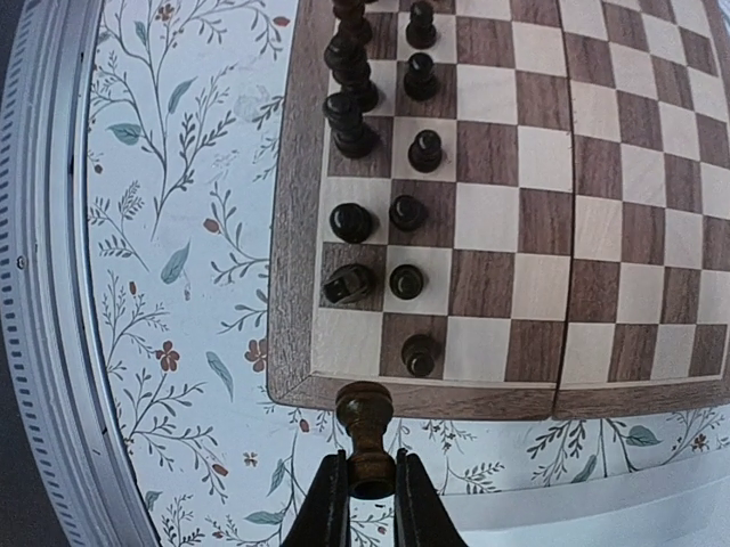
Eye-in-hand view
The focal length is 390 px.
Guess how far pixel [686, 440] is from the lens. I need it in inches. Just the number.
7.3
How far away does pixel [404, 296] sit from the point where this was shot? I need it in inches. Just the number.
6.6
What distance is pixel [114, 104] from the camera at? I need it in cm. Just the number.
21.3
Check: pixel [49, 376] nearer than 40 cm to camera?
yep
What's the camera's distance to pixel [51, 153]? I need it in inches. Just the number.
8.6
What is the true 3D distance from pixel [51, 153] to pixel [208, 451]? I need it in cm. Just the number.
24.7
